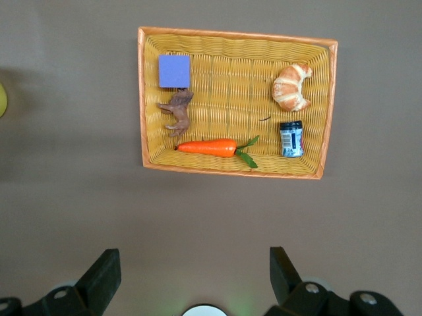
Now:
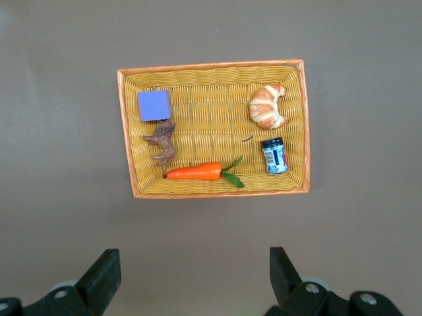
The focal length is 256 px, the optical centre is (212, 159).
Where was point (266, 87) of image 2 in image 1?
[293, 66]
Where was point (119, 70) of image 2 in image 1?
[140, 28]
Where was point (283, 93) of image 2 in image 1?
[309, 75]
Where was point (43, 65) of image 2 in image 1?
[52, 11]
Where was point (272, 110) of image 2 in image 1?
[297, 91]
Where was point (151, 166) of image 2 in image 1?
[163, 136]
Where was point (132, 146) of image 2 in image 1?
[146, 113]
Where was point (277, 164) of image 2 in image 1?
[293, 147]
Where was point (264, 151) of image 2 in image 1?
[281, 133]
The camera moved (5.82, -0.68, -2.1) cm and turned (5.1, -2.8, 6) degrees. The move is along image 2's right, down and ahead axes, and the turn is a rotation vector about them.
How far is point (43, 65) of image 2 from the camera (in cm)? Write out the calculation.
Match in image 1: (52, 11)
Lens distortion: small
Without the rotation = (52, 11) rotated by (-5.1, 2.8, -6) degrees = (63, 59)
Disparity in x = 63 - 43 = 20 px
Pixels from centre = 63 - 212 = -149 px
Depth = (focal length × move right - pixels from centre × move ahead) / disparity = (256 × 5.82 - (-149) × (-2.1)) / 20 = (1489.92 - 312.9) / 20 = 1177.02 / 20 = 58.9 cm
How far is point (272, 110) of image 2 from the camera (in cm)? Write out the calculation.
Match in image 1: (297, 91)
Lens distortion: small
Without the rotation = (297, 91) rotated by (-5.1, 2.8, -6) degrees = (303, 105)
Disparity in x = 303 - 272 = 31 px
Pixels from centre = 303 - 212 = 91 px
Depth = (focal length × move right - pixels from centre × move ahead) / disparity = (256 × 5.82 - 91 × (-2.1)) / 31 = (1489.92 - (-191.1)) / 31 = 1681.02 / 31 = 54.2 cm
